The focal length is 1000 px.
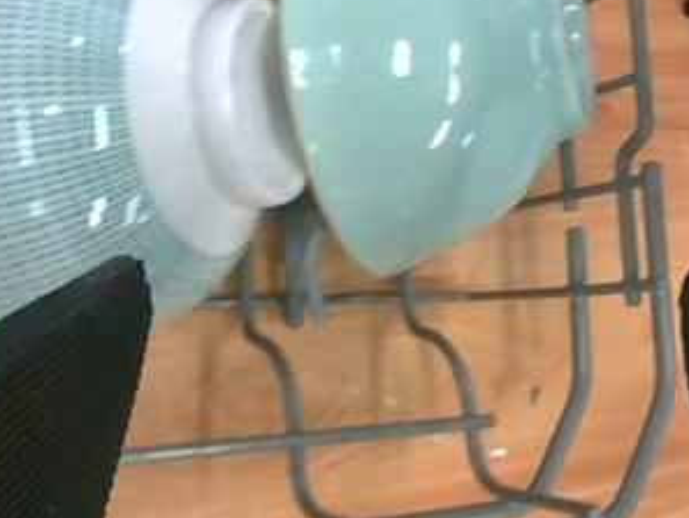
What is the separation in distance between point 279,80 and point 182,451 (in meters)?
0.100

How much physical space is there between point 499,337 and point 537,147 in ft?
0.391

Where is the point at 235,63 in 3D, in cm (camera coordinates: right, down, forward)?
(-2.4, -4.4, 22.5)

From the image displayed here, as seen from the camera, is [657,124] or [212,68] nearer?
[212,68]

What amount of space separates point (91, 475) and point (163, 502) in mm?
174

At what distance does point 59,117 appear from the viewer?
0.652 ft

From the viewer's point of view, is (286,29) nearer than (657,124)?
Yes

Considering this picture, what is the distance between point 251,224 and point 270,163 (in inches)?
0.74

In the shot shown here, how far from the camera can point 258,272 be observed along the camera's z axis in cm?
31.7

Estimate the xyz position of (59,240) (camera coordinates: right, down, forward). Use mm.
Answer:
(-57, -4, 207)

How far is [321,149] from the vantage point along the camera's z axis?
0.771ft

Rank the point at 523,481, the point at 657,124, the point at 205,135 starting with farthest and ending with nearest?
the point at 657,124
the point at 523,481
the point at 205,135

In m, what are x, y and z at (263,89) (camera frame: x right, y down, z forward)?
(-0.019, -0.039, 0.231)

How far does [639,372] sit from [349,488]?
0.130 meters

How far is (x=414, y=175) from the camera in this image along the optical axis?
0.796 feet

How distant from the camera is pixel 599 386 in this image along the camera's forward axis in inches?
14.81

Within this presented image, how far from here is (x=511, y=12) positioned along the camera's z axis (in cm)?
24.0

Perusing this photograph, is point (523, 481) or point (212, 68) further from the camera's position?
point (523, 481)

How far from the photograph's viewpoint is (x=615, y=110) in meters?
0.391

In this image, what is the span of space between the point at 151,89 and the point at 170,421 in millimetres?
125

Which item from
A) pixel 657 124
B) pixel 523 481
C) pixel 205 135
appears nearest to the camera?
pixel 205 135

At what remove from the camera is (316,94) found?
9.10 inches

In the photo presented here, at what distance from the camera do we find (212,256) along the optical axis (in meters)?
0.235
